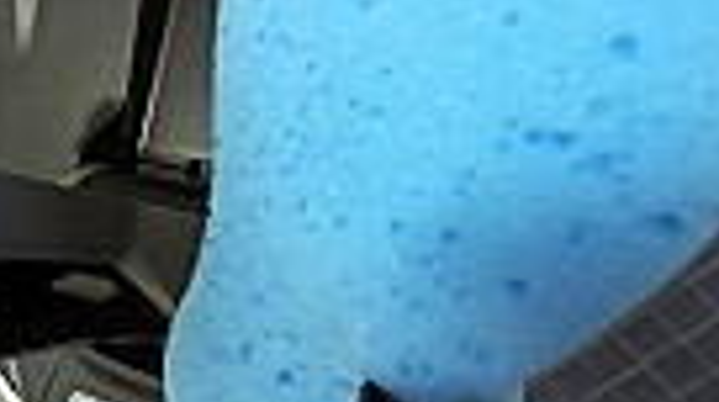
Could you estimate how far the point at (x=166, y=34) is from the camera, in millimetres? Its depth is about 416 millimetres.
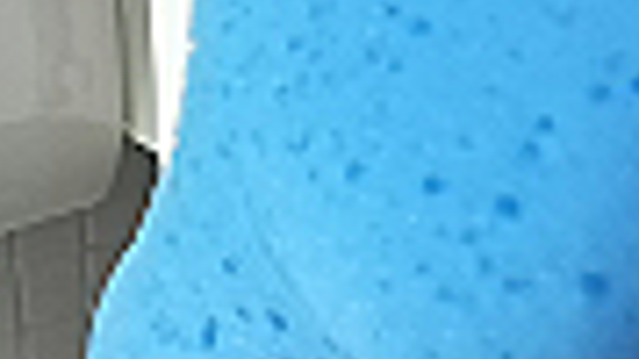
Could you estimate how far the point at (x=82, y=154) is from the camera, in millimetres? Its depth is about 531 millimetres.
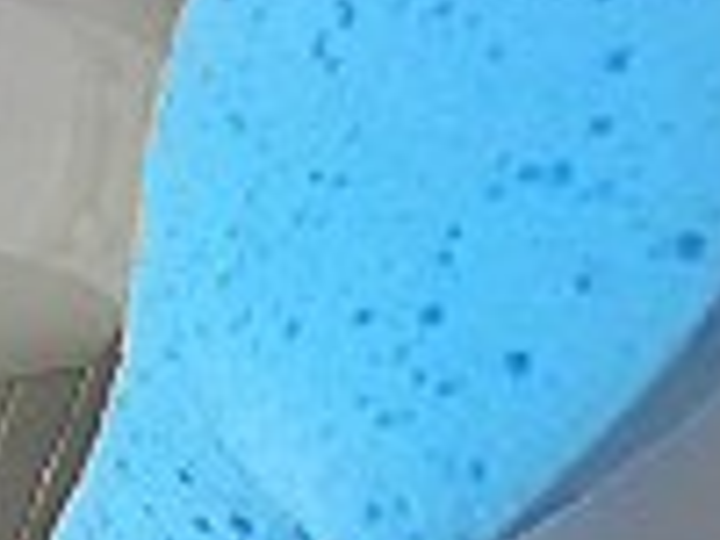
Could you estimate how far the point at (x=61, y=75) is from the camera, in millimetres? Its depth is about 352 millimetres.
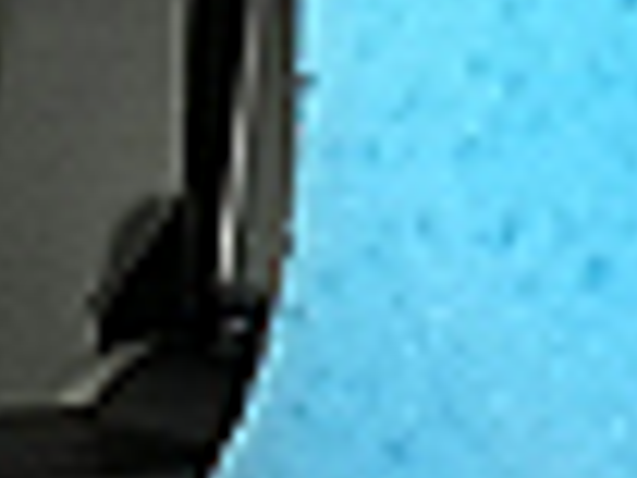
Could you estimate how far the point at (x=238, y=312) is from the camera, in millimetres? Its depth is about 527 millimetres.
